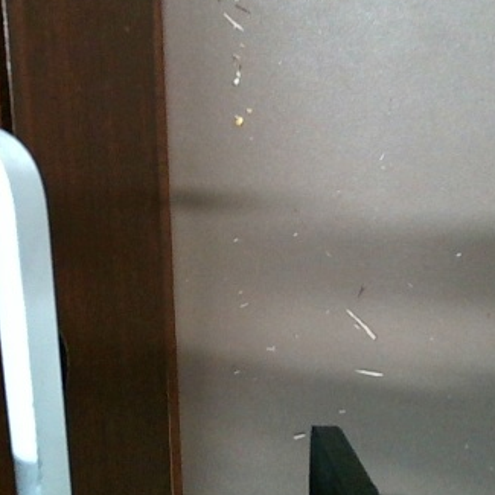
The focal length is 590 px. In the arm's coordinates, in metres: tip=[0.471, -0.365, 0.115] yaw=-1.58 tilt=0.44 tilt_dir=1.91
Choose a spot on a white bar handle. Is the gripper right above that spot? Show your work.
White bar handle: pixel (26, 312)
Spot straight below the gripper: (136, 450)
Error right in the image: about -0.007 m
Error up in the image: about 0.053 m
Image right, in the arm's axes = (cos(yaw), sin(yaw)) = (cos(-1.58), sin(-1.58)) = (-0.009, -1.000)
Image up, in the arm's axes = (-sin(yaw), cos(yaw)) = (1.000, -0.009)
Move = error right * image right + error up * image up = -0.007 * (-0.009, -1.000) + 0.053 * (1.000, -0.009) = (0.053, 0.007) m
New position = tip + move = (0.471, -0.365) + (0.053, 0.007) = (0.524, -0.358) m
Length of the move = sqrt(0.053^2 + 0.007^2) = 0.053 m
Lined up (within 0.02 m)? 0.053 >= 0.02, so no
